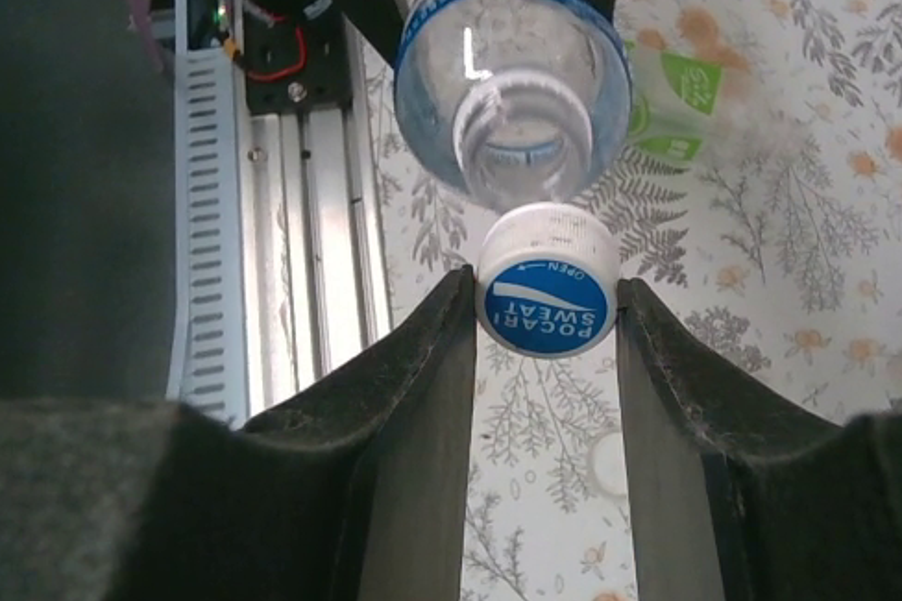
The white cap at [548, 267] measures 2.7 cm across.
